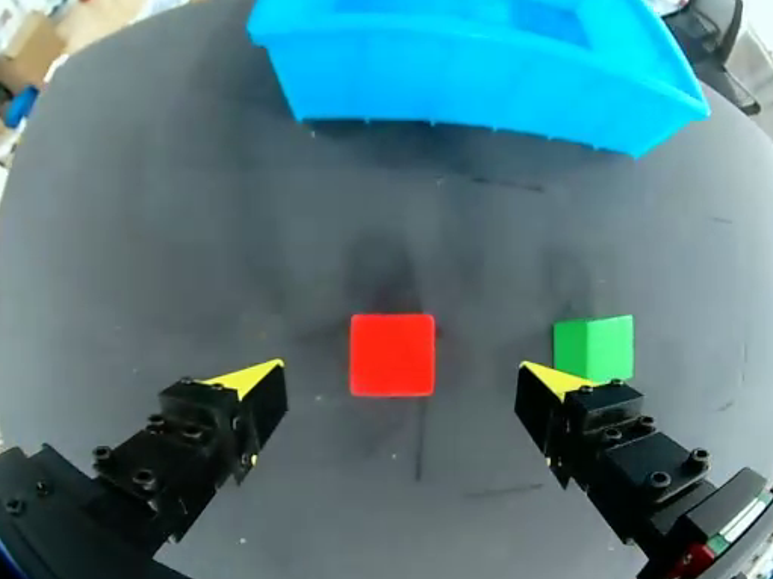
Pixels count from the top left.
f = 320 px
1. If this photo were printed across a two-page spread, which page would the green cube @ 593,348 be on, left or right?
right
2. Which half of a non-mirrored copy of this photo contains the green cube @ 593,348, right or left?
right
